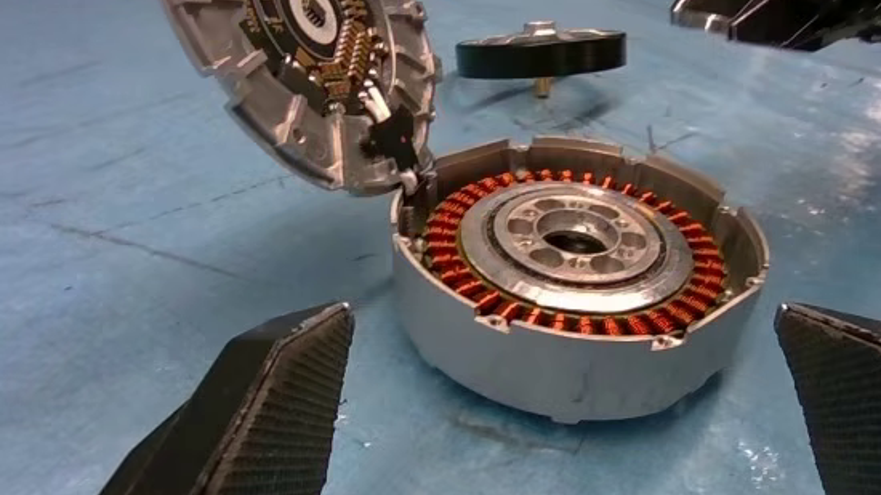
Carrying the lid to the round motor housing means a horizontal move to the right in the frame.
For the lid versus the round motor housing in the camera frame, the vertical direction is up.
